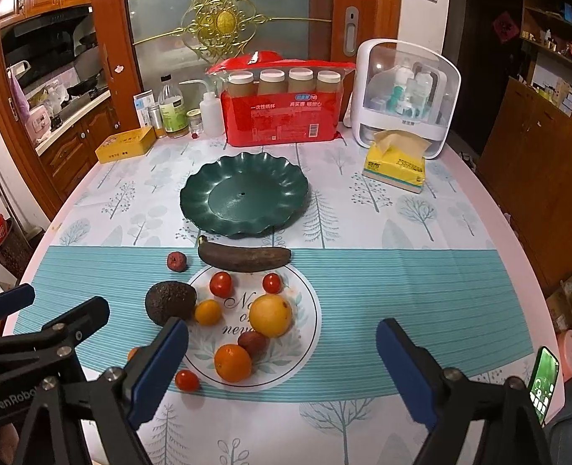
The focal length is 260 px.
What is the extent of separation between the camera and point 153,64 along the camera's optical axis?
595 millimetres

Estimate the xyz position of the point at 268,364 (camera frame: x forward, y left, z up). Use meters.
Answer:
(0.281, 0.021, -0.159)

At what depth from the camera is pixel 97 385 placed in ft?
0.19

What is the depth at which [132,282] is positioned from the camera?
35.3cm

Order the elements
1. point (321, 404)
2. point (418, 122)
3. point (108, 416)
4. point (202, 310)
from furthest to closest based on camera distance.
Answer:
point (418, 122), point (202, 310), point (321, 404), point (108, 416)

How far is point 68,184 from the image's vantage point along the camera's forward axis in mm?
1121

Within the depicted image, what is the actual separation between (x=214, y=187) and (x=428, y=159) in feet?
1.82

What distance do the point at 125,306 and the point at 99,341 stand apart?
72 millimetres

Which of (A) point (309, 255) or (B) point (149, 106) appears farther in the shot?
(B) point (149, 106)

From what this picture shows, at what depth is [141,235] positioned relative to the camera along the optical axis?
0.42 m

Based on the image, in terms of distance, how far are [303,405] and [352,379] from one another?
0.07 m

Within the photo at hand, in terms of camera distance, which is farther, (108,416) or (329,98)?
(329,98)

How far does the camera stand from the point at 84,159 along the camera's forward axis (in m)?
1.25

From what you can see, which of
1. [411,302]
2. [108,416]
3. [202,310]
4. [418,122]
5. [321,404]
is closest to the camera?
[108,416]

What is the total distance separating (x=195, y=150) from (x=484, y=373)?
0.77 metres

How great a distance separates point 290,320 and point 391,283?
0.17 meters

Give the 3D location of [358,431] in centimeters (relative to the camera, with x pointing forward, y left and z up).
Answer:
(21.9, -8.6, -22.7)

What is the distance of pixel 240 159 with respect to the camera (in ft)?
1.77

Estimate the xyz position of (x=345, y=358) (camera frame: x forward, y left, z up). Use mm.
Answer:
(284, -75, -156)

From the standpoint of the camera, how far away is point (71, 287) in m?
0.34

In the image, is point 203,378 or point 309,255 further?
point 309,255

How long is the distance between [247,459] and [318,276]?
10.54 inches

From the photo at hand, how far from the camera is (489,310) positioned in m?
0.31
